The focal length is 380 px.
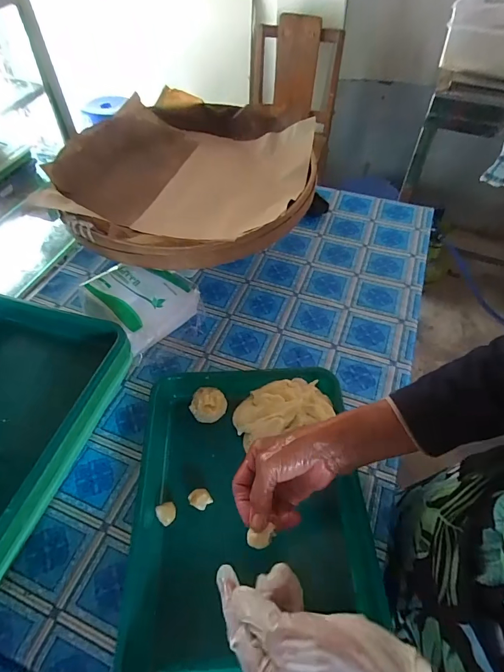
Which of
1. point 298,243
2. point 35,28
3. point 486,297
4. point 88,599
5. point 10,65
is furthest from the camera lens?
point 486,297

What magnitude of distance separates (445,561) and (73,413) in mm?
445

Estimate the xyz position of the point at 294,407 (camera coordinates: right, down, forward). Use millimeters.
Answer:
(57, 96, 505)

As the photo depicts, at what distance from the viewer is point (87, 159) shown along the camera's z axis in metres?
0.712

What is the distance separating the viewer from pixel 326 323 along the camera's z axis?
67.9cm

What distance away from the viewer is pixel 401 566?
48.4cm

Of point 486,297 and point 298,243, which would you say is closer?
point 298,243

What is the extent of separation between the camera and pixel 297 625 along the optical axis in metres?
0.280

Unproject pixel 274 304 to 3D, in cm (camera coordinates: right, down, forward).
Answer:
(4.2, -5.9, 70.5)

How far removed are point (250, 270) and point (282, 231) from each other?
0.151 m

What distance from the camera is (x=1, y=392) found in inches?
20.84

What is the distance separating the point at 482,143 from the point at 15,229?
1.809 metres

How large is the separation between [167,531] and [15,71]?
1.375 metres

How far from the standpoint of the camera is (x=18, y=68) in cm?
112.8

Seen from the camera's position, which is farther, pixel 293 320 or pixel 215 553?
pixel 293 320

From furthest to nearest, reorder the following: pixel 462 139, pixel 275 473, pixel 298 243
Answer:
pixel 462 139 → pixel 298 243 → pixel 275 473

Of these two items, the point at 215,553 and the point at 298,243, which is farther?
the point at 298,243

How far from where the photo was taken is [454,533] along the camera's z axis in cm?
36.2

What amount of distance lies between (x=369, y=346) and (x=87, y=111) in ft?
6.801

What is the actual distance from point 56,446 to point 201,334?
28.5cm

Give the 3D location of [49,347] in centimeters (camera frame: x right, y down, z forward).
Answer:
(-30.8, 1.8, 57.6)

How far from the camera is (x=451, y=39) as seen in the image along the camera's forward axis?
3.654 feet

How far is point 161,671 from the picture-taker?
0.388 m
